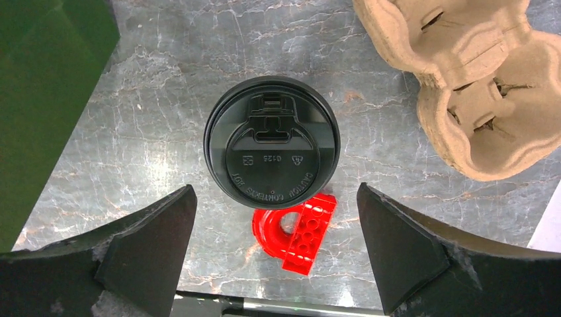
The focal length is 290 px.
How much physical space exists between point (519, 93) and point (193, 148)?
0.999 feet

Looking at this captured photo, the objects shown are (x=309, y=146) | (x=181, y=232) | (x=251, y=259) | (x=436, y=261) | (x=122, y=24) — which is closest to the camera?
(x=436, y=261)

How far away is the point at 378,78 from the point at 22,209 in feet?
0.951

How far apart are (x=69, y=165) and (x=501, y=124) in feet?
1.398

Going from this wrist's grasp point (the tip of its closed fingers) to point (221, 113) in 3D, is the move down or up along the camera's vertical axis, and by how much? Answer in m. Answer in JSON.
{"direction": "up", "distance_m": 0.044}

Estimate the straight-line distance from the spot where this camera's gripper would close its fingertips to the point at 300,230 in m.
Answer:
0.175

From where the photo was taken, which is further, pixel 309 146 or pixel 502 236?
pixel 502 236

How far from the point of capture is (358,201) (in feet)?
0.494

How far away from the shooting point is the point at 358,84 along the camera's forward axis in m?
0.282

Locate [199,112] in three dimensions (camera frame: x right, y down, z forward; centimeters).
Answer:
(-8.0, -4.7, 28.6)

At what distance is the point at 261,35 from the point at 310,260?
9.56 inches

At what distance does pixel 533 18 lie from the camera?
268 mm

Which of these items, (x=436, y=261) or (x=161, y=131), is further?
(x=161, y=131)

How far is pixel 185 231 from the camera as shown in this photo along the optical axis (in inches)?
5.27

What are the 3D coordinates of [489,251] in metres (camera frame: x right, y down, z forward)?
(0.049, 0.022, 0.066)

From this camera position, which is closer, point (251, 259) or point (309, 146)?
point (309, 146)

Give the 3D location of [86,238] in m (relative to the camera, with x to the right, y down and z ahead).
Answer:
(-0.056, 0.023, 0.082)

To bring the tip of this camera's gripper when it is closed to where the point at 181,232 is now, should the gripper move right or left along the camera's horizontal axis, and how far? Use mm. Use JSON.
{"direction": "left", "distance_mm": 42}

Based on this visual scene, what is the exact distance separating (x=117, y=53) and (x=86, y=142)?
9.9 cm

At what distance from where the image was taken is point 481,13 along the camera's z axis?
0.687 ft

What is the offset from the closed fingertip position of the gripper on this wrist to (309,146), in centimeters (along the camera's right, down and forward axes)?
(2.0, -2.4, 2.6)

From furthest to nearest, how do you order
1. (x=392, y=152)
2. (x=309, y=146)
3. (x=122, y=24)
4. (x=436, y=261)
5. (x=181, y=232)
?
(x=392, y=152), (x=122, y=24), (x=309, y=146), (x=181, y=232), (x=436, y=261)

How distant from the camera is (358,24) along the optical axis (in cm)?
26.5

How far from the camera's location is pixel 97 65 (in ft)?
0.734

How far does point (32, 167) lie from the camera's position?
0.159 metres

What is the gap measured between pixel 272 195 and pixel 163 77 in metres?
0.172

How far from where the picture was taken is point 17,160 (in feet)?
0.489
